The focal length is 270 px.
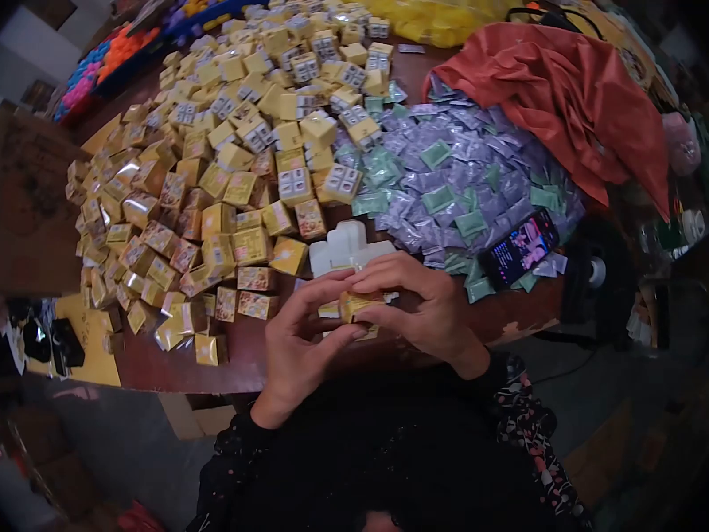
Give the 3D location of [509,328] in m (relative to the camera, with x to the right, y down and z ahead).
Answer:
(0.265, 0.105, 0.400)

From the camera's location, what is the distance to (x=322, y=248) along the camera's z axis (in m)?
0.404

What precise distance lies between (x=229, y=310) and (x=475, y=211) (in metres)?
0.415

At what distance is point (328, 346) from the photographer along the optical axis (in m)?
0.253

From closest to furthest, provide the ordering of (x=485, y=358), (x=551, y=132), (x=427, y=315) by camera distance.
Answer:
(x=427, y=315) → (x=485, y=358) → (x=551, y=132)

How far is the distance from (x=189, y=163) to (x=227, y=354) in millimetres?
330

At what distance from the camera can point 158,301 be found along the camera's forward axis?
1.180ft

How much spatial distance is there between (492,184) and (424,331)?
29.2cm

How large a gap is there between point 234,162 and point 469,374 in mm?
434

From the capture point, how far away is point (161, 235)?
30.8cm

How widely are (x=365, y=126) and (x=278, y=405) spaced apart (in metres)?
0.401

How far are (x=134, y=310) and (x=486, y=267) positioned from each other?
616 millimetres

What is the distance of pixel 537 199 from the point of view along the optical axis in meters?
0.385

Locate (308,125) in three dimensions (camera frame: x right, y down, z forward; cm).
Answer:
(-6.4, -20.3, 35.1)

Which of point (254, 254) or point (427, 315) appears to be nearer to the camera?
point (427, 315)

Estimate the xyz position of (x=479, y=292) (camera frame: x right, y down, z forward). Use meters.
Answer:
(0.199, 0.042, 0.401)

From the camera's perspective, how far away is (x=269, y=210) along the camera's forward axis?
15.03 inches

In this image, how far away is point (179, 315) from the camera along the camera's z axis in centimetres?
32.6

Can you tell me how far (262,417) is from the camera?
26.5 cm

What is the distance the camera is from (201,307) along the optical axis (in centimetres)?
36.7

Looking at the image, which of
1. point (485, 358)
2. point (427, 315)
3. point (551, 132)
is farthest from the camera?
point (551, 132)

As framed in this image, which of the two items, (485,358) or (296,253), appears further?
(296,253)

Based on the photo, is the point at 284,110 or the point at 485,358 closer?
the point at 485,358
